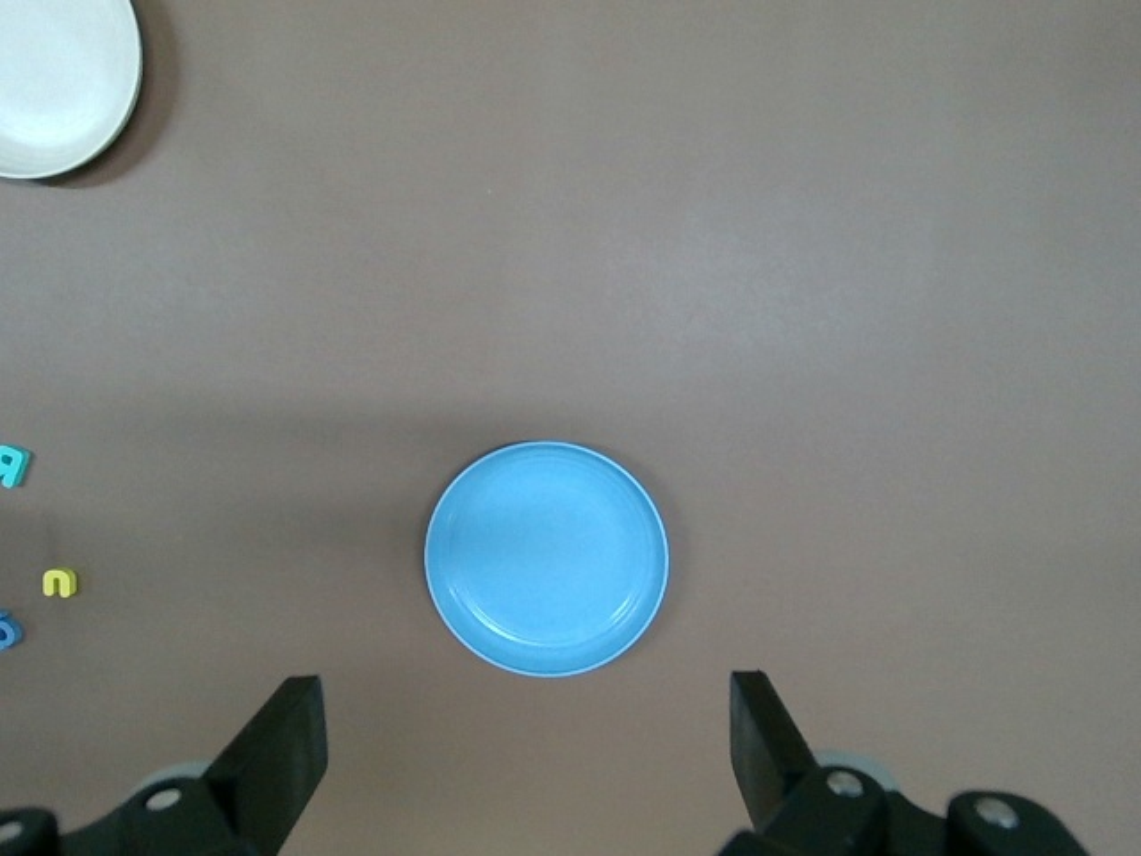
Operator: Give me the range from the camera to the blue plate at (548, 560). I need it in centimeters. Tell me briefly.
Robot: In this image, the depth of the blue plate at (548, 560) is roughly 57.7 cm.
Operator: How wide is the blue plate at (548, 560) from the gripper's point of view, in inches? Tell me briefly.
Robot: To fit around the blue plate at (548, 560), the fingers should spread 7.9 in.
